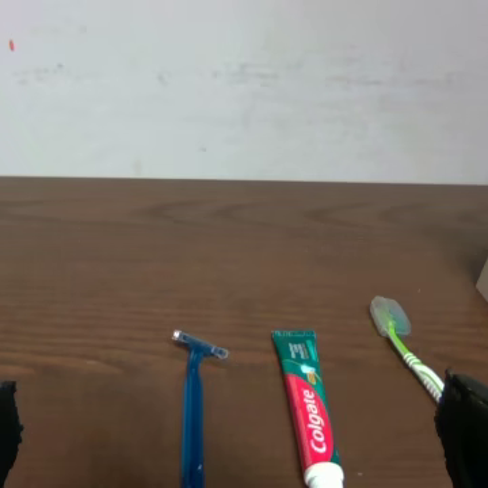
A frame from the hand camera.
Q: From the camera's point of view, which way should the gripper move to reach the toothpaste tube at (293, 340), left or right?
A: Right
Q: If the camera image were accidentally flipped horizontally twice, which side of the gripper would the toothpaste tube be on, right or left?
A: Right
